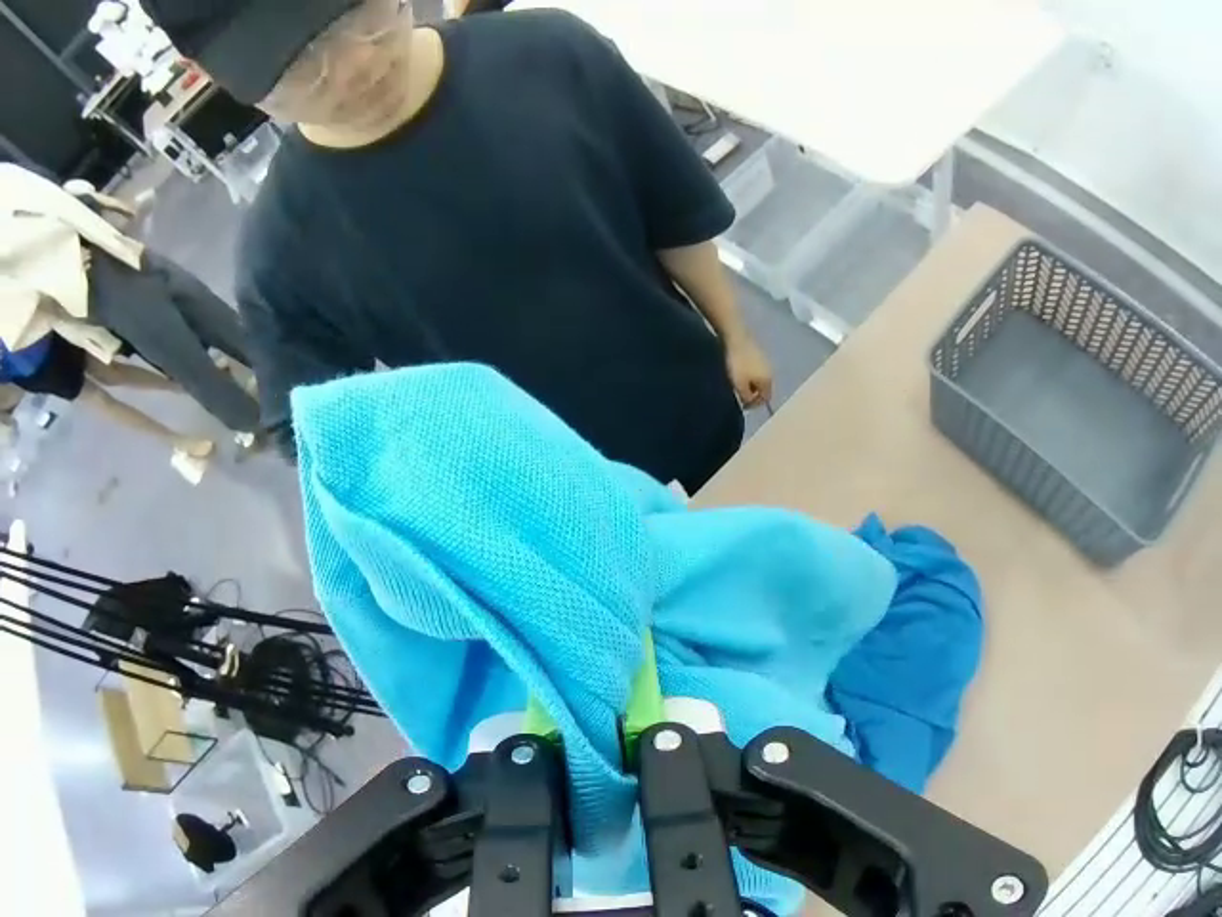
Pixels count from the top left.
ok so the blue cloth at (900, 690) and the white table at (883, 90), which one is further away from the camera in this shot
The white table
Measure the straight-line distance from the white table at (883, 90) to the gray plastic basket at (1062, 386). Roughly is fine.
Approx. 589 mm
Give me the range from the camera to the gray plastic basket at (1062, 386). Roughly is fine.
Approx. 683 mm
